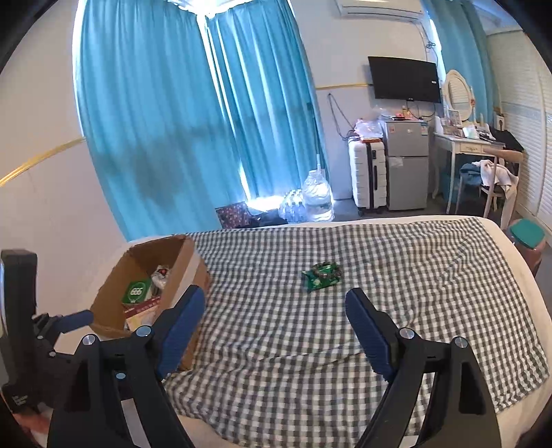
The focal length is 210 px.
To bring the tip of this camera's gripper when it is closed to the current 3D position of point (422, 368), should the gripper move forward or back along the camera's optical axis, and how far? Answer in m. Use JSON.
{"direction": "back", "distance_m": 0.079}

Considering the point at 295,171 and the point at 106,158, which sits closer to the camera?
the point at 106,158

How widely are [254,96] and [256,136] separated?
0.425m

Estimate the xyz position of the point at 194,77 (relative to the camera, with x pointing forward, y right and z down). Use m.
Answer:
(1.375, -0.696, -1.329)

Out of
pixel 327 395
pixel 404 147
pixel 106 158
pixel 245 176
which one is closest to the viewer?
pixel 327 395

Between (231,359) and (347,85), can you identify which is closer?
(231,359)

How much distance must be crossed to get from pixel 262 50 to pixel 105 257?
209.3 cm

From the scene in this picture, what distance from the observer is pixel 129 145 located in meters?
0.860

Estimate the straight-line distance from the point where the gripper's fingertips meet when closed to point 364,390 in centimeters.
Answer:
26.2

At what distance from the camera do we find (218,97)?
170.9cm

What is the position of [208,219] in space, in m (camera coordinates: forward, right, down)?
(1.531, -0.495, -0.090)

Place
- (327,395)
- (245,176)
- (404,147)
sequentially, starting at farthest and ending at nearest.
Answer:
(245,176) > (404,147) > (327,395)

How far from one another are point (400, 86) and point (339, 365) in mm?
2052

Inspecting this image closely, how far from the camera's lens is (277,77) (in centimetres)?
162.3

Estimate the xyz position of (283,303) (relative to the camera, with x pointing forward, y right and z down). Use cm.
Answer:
(42.2, 1.7, 14.8)

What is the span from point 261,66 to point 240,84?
27.2 cm

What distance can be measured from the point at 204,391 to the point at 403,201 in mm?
1845

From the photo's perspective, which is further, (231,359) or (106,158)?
(106,158)

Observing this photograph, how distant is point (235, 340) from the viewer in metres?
0.366

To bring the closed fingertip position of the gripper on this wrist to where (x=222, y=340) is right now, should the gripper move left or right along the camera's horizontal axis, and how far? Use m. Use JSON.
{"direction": "left", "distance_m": 0.104}

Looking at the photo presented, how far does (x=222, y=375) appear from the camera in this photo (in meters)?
0.303

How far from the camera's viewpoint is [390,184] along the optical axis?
59.61 inches

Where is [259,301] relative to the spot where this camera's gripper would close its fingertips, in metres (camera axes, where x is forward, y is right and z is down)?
(0.312, -0.035, 0.112)

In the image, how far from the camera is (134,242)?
81.2cm

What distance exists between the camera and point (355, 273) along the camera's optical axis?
435 millimetres

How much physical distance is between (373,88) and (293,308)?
6.203ft

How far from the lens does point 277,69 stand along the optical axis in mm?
1578
